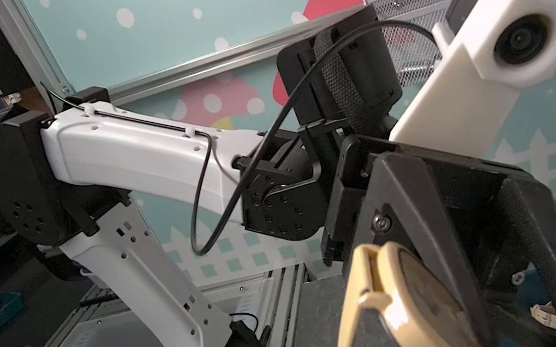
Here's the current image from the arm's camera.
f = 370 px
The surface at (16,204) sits 38 centimeters from the camera.
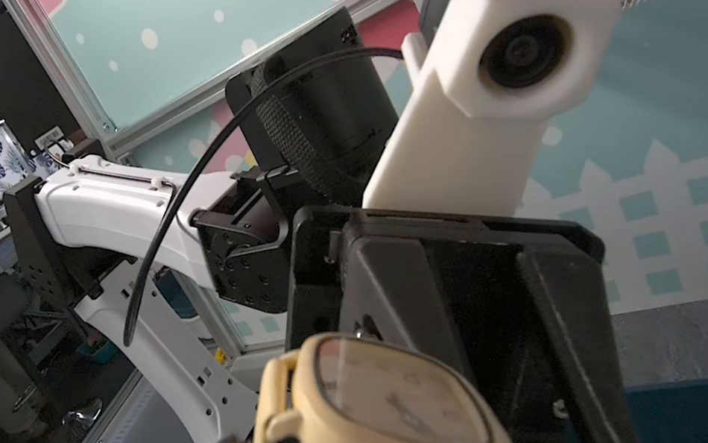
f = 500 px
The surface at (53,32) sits 68 centimeters from the camera.
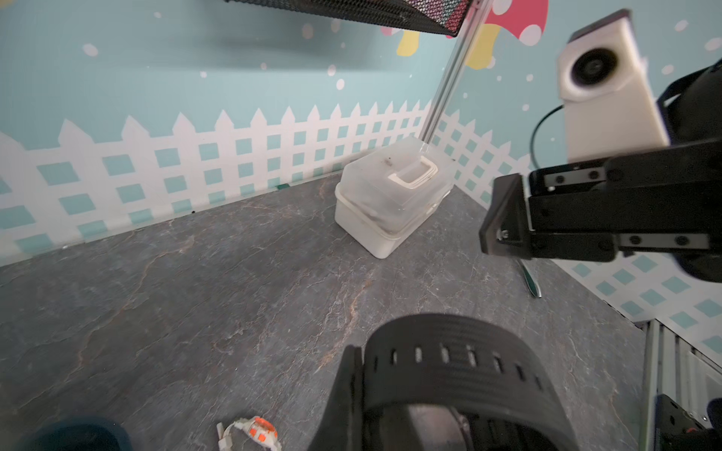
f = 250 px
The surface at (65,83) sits 30 centimeters from the camera.
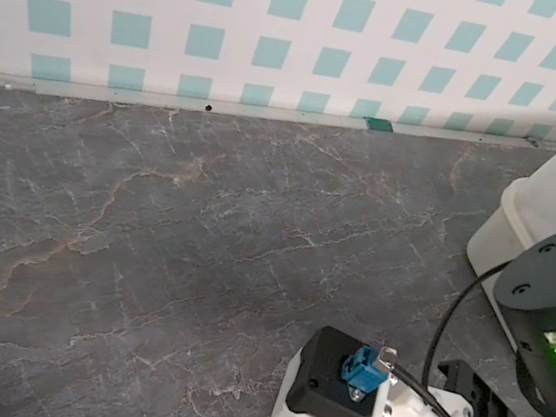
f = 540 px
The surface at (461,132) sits 64 centimeters from the camera.
